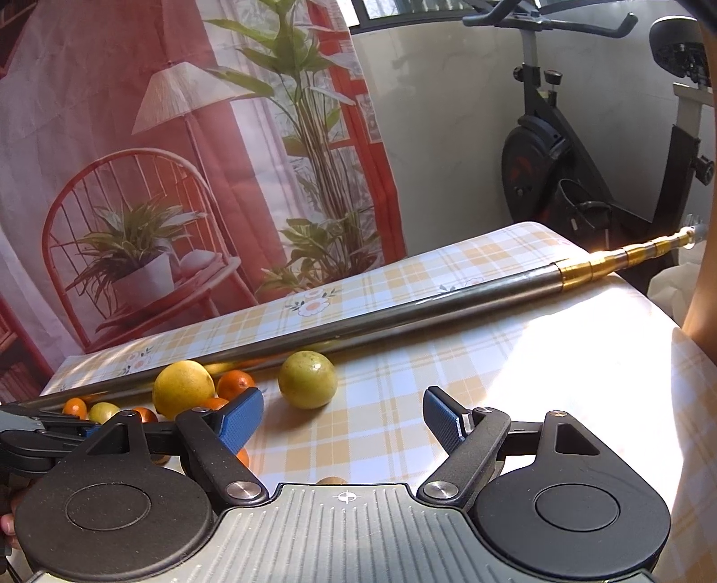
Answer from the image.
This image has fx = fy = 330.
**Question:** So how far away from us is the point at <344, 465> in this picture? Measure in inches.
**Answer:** 8.5

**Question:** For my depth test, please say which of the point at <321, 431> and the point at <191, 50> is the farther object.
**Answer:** point at <191, 50>

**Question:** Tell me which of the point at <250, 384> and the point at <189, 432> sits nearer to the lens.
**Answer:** point at <189, 432>

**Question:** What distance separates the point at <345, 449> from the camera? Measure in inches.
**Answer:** 8.9

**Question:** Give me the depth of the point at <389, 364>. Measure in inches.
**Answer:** 11.2

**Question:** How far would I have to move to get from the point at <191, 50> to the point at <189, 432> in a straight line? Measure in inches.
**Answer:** 30.7

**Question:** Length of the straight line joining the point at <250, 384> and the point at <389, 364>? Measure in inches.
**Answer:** 4.9

